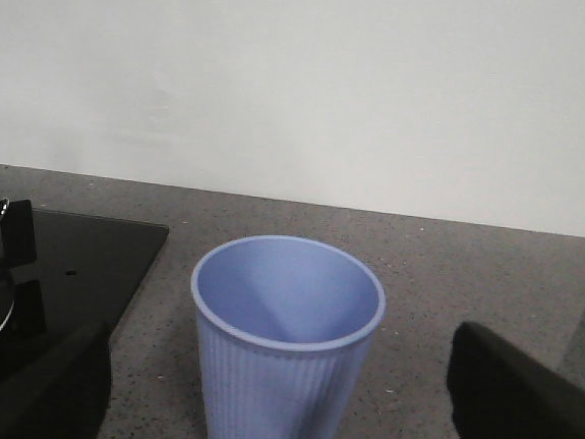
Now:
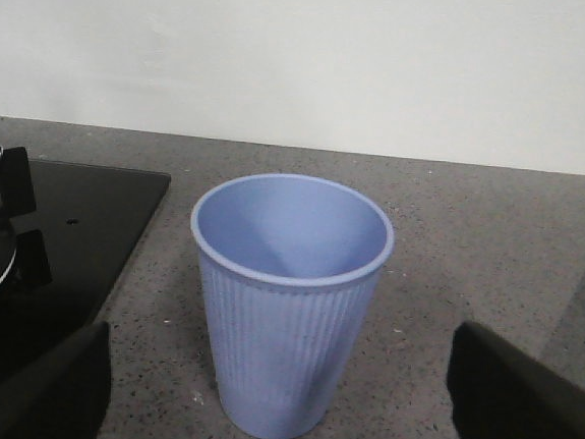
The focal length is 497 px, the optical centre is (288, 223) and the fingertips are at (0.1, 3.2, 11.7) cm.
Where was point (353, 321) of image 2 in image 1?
[346, 384]
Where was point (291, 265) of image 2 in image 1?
[286, 328]
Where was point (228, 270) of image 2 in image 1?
[225, 333]
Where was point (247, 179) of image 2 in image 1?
[245, 241]
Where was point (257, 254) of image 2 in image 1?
[253, 316]
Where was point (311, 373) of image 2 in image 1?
[303, 436]
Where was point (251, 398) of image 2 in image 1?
out of view
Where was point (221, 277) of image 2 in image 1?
[218, 339]
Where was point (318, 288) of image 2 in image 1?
[312, 353]
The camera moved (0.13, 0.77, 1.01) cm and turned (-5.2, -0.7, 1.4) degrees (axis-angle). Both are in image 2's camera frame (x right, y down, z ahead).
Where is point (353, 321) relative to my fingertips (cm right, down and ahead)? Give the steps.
In image 1: (346, 384)
Lens distortion: small
With the camera's turn undone = (346, 384) rotated by (5.2, 0.7, -1.4) degrees = (354, 334)
Disparity in y = 334 - 321 = 13 px
Pixels from centre = 334 - 223 = 111 px
Depth = (focal length × move down - pixels from centre × move ahead) / disparity = (497 × 0.77 - 111 × 1.01) / 13 = (382.69 - 112.11) / 13 = 270.58 / 13 = 20.8 cm
Right of the camera = (x - centre x) × depth / focal length = (353 - 288) × 20.8 / 497 = 2.7 cm
Down from the camera = (y - centre y) × depth / focal length = (321 - 223) × 20.8 / 497 = 4.1 cm
Offset = (right, down, depth) - fingertips = (2.7, 4.1, 20.8) - (0.1, 3.2, 11.7) = (2.6, 0.9, 9.1) cm
Between the fingers? no
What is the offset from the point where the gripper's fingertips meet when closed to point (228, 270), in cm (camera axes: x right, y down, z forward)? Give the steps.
In image 1: (225, 333)
Lens distortion: small
With the camera's turn undone = (225, 333) rotated by (5.2, 0.7, -1.4) degrees = (234, 288)
Disparity in y = 288 - 270 = 18 px
Pixels from centre = 288 - 223 = 65 px
Depth = (focal length × move down - pixels from centre × move ahead) / disparity = (497 × 0.77 - 65 × 1.01) / 18 = (382.69 - 65.65) / 18 = 317.04 / 18 = 17.6 cm
Right of the camera = (x - centre x) × depth / focal length = (228 - 288) × 17.6 / 497 = -2.1 cm
Down from the camera = (y - centre y) × depth / focal length = (270 - 223) × 17.6 / 497 = 1.7 cm
Offset = (right, down, depth) - fingertips = (-2.1, 1.7, 17.6) - (0.1, 3.2, 11.7) = (-2.2, -1.5, 5.9) cm
Between the fingers? no
